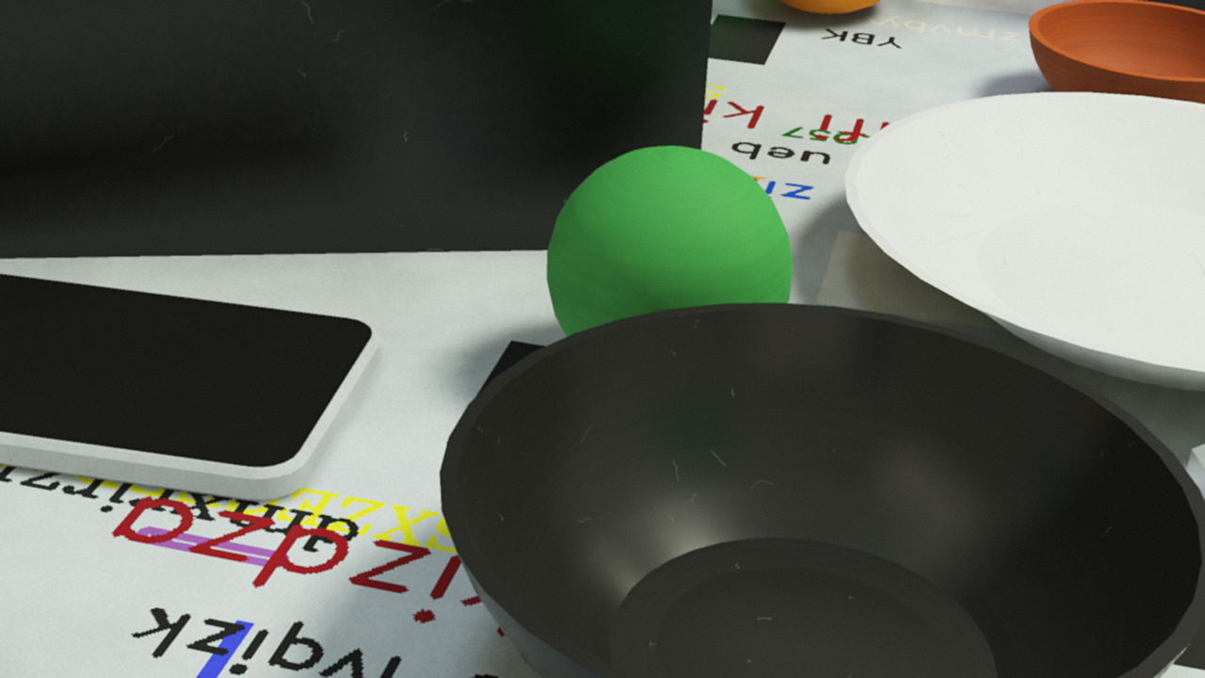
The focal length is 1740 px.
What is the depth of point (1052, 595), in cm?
32.1
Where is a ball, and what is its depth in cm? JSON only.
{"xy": [665, 239], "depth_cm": 37.3}
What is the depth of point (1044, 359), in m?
0.430
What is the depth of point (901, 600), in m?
0.335
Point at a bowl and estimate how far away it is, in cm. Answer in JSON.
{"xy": [1122, 47], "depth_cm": 60.3}
